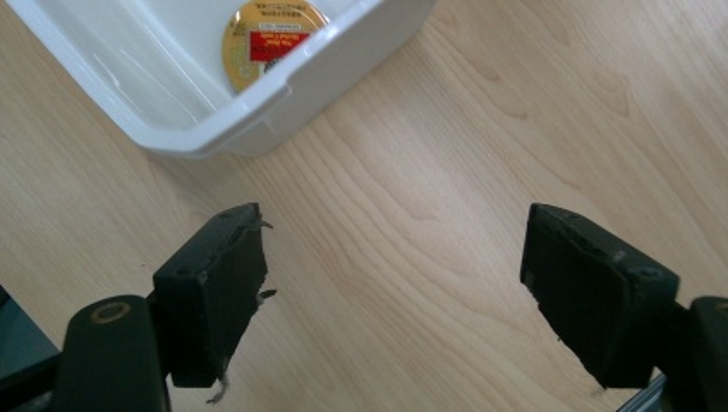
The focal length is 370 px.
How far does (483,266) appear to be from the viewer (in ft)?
0.865

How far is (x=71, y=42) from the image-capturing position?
0.117 meters

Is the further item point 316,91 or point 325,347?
point 325,347

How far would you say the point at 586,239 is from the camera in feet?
0.244

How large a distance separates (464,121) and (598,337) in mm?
211

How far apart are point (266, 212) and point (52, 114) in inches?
6.03

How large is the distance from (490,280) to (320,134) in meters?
0.157

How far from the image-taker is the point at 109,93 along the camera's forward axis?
11.9 centimetres

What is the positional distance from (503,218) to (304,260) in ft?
0.469

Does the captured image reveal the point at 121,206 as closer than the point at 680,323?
No

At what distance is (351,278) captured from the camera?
0.847 feet

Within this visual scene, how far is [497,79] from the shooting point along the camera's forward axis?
0.858 feet

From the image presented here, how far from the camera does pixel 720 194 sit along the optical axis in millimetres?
274

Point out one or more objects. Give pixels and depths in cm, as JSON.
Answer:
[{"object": "white bin", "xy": [206, 129], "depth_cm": 12.4}]

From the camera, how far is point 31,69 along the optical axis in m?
0.241

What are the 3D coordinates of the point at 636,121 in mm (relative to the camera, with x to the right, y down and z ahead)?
(199, -63, 269)

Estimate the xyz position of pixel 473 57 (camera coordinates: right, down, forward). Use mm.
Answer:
(77, -105, 260)

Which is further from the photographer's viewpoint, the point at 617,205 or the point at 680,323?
the point at 617,205
